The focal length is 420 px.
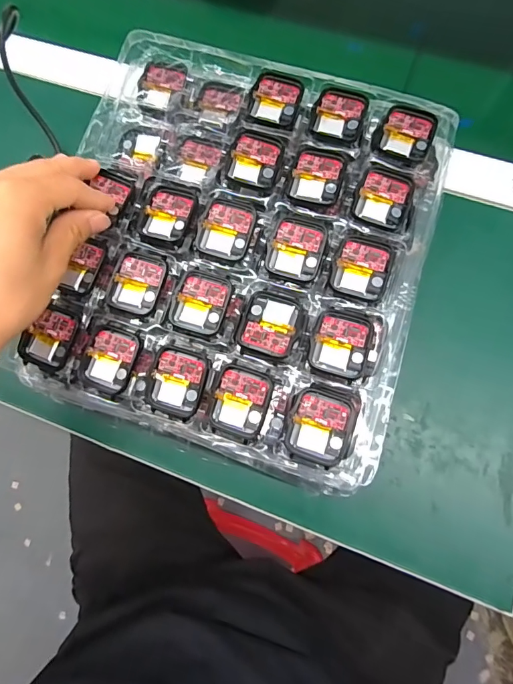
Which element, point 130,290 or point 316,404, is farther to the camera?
point 130,290

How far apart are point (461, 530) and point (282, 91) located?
35.1 centimetres

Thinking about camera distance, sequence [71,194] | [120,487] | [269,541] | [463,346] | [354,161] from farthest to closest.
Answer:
[269,541] > [120,487] > [463,346] > [354,161] > [71,194]

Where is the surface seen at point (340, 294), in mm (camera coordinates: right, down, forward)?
(56, -32, 286)

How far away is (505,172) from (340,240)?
0.621 feet

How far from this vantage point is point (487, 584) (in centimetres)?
30.3

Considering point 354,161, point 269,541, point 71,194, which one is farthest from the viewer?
point 269,541

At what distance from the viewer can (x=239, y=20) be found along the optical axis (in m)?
1.038

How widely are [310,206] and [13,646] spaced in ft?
3.813

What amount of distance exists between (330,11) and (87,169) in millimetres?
989

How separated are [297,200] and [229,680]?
1.195 ft

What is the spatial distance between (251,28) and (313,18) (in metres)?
0.158

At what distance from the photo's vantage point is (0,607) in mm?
988

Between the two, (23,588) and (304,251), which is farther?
(23,588)

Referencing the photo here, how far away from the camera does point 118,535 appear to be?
517mm

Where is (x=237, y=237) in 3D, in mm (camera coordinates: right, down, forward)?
(-13, -74, 297)

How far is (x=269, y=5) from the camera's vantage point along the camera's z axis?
977 millimetres

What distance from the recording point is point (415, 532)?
31.2 centimetres

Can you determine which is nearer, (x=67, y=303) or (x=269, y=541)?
(x=67, y=303)

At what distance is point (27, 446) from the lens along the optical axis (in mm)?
1047

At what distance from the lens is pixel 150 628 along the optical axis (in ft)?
1.271

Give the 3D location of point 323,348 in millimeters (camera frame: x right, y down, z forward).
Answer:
(44, 4, 280)

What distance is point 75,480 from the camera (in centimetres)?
55.1
